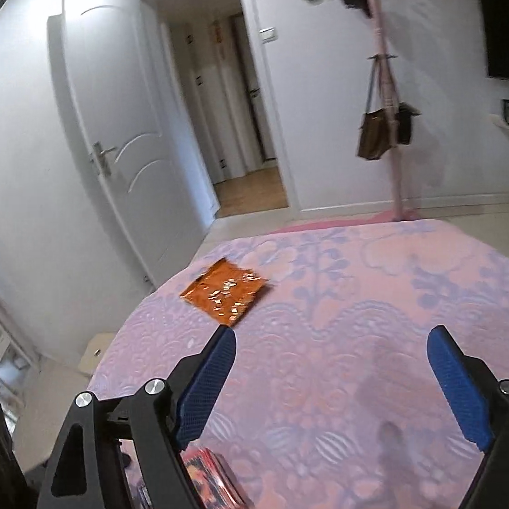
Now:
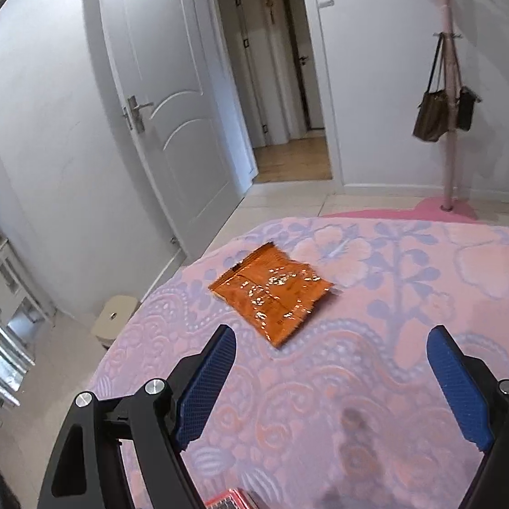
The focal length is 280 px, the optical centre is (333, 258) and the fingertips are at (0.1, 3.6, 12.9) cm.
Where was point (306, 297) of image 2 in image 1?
[249, 291]
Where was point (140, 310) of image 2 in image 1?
[126, 323]
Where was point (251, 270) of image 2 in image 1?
[211, 279]
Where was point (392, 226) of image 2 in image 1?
[315, 234]
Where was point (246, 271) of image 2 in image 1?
[207, 280]
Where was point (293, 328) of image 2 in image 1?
[240, 313]
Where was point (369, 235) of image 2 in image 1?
[296, 243]
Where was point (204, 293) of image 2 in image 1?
[176, 301]
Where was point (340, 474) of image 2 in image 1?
[277, 407]
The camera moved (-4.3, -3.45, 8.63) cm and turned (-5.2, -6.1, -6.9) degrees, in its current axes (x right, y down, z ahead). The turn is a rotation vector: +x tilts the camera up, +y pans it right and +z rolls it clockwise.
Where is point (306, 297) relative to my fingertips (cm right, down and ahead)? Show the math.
Match in image 1: (249, 291)
Lens distortion: small
Corrected for the turn = (249, 291) rotated by (5.2, 6.1, 6.9) degrees = (279, 257)
Shift in y = 257 - 297 = -40 px
Pixels from centre = 257 - 258 = -1 px
Depth = (focal length * move down - pixels from centre * move ahead) / shift = (280 * (-3.45) - (-1) * 8.63) / (-40) = (-966 - (-8.63)) / (-40) = -957.37 / (-40) = 23.9 cm
Right of the camera = (x - centre x) * depth / focal length = (306 - 333) * 23.9 / 280 = -2.3 cm
Down from the camera = (y - centre y) * depth / focal length = (297 - 258) * 23.9 / 280 = 3.3 cm
From the fingertips = (right, down, depth) - fingertips = (-2.3, 3.3, 23.9) - (0.1, 3.6, 12.9) = (-2.4, -0.3, 11.0) cm
Would closing now pinch that exact spot? no
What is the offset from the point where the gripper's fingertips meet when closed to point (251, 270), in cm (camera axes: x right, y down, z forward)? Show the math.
Match in image 1: (211, 279)
Lens distortion: small
Corrected for the turn = (211, 279) rotated by (5.2, 6.1, 6.9) degrees = (245, 241)
Shift in y = 241 - 270 = -29 px
Pixels from centre = 241 - 258 = -17 px
Depth = (focal length * move down - pixels from centre * move ahead) / shift = (280 * (-3.45) - (-17) * 8.63) / (-29) = (-966 - (-146.71)) / (-29) = -819.29 / (-29) = 28.3 cm
Right of the camera ≈ -8.5 cm
Down from the camera ≈ 1.2 cm
From the fingertips = (right, down, depth) - fingertips = (-8.5, 1.2, 28.3) - (0.1, 3.6, 12.9) = (-8.6, -2.4, 15.4) cm
Would closing now pinch that exact spot? no
